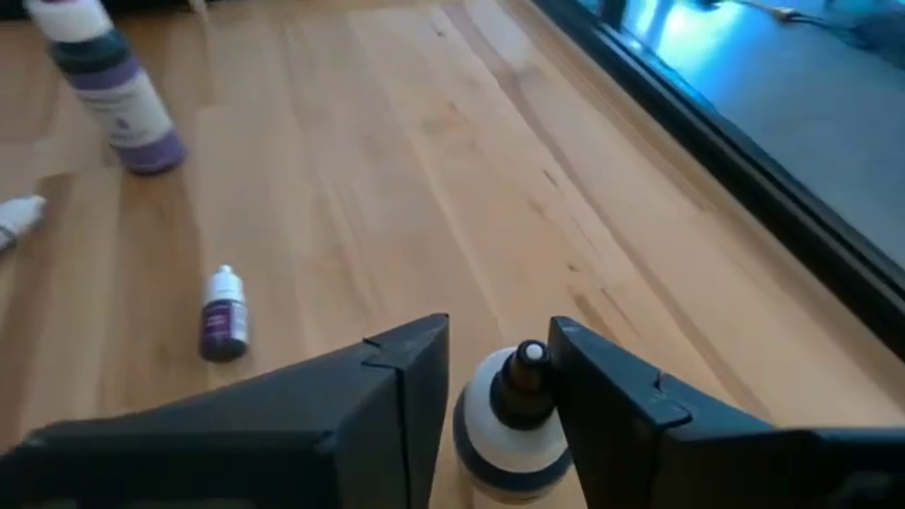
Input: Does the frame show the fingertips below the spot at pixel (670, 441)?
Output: No.
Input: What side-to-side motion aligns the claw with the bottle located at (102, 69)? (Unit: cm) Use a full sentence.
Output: Compared with the fingertips, the bottle located at (102, 69) sits off to the side by 19.6 centimeters to the left.
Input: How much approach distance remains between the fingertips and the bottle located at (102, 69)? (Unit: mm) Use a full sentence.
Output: The approach-axis offset between the TCP and the bottle located at (102, 69) is 155 millimeters.
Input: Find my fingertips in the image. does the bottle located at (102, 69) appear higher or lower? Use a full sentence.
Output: In the image, the bottle located at (102, 69) appears higher than the fingertips.
